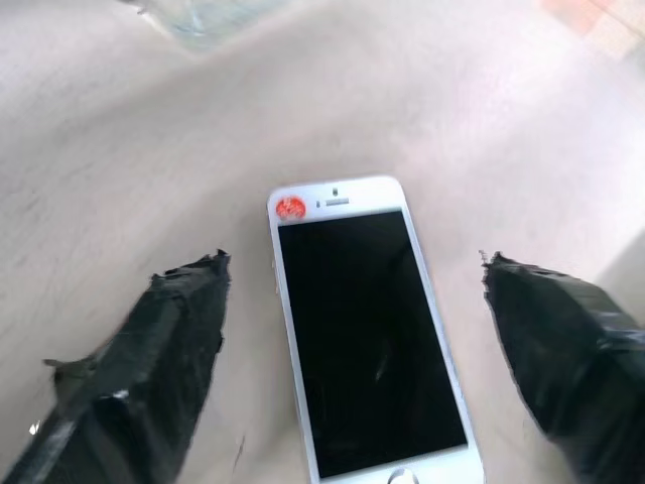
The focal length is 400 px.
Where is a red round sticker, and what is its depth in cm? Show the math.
Location: (290, 209)
Opposite edges: (275, 208), (305, 206)
Size in pixels = √((305 − 275)² + (208 − 206)²) = 30 px
True size ≈ 1.2 cm
Depth = focal length × true size ÷ size in pixels = 400 × 1.2 ÷ 30 = 16.0 cm
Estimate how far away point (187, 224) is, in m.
0.156
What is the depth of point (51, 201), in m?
0.154
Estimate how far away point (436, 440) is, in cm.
12.8
